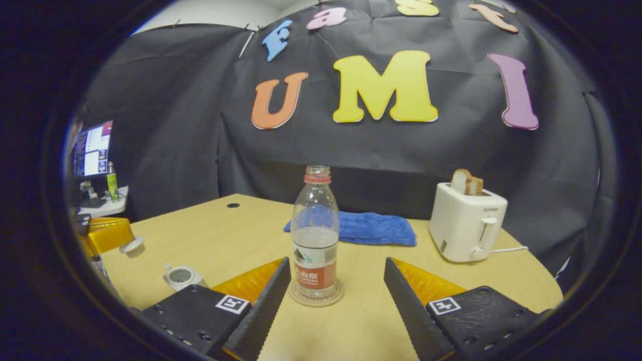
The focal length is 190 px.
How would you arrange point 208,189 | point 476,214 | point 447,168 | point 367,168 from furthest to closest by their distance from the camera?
point 208,189 → point 367,168 → point 447,168 → point 476,214

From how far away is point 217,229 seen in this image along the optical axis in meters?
0.46

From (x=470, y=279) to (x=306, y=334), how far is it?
29.8 cm

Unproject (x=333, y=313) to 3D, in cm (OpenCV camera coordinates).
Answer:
(1.3, 20.1, 19.3)

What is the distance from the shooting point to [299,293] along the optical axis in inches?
8.98

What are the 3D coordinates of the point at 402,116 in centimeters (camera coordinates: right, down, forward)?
(23.8, -22.0, 50.1)

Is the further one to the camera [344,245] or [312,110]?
[312,110]

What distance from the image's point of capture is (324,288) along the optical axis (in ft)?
0.70

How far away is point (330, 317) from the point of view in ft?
0.61

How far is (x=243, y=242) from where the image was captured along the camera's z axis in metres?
0.40

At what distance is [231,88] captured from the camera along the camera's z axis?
1.07 meters

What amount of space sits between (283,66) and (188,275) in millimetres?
1043

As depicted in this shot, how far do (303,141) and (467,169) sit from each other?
0.58 meters

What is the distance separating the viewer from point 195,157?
0.97 metres

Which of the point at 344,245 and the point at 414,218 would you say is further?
the point at 414,218

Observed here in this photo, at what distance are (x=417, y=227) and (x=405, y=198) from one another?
0.11 meters

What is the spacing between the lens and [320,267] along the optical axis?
20.1 centimetres

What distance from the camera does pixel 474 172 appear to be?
403mm

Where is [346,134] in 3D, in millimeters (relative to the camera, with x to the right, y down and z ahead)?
(85, -179, 623)

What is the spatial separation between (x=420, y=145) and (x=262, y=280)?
1.757 feet

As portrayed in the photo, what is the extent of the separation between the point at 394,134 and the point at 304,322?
56.2 cm

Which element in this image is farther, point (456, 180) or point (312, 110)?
point (312, 110)

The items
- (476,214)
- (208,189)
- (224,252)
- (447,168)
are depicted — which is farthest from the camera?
(208,189)
